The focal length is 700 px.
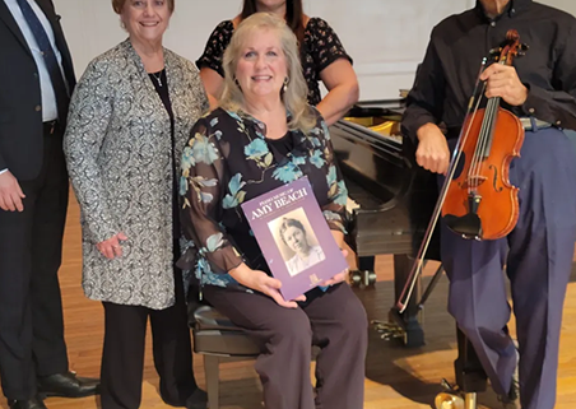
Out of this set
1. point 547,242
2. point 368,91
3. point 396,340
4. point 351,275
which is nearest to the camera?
point 547,242

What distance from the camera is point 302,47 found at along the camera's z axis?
2.74m

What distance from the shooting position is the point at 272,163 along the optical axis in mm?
2271

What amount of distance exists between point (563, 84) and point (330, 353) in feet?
3.67

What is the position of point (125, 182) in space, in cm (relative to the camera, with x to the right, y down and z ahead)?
(-56, -7, 238)

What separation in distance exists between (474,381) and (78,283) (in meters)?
2.65

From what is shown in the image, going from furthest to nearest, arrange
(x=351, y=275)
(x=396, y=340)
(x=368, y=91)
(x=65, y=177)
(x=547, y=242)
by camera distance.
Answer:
(x=368, y=91), (x=351, y=275), (x=396, y=340), (x=65, y=177), (x=547, y=242)

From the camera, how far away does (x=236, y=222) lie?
2.29 meters

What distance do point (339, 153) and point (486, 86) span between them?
1264 millimetres

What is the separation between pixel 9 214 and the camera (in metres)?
2.44

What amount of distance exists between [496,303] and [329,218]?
0.61 meters

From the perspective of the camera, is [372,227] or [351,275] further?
[351,275]

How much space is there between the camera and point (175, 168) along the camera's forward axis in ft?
7.97

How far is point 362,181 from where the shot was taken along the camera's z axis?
2988mm

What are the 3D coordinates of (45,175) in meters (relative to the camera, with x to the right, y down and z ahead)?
(-0.89, -0.11, 2.54)

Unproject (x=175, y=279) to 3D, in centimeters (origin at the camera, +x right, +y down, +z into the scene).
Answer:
(-41, 27, 255)

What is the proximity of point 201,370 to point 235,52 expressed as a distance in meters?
1.55

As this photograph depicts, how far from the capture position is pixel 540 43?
2.17 meters

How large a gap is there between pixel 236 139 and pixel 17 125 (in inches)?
30.5

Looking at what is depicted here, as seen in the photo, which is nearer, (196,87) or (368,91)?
(196,87)

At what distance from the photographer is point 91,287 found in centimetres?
246

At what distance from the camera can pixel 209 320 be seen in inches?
92.3
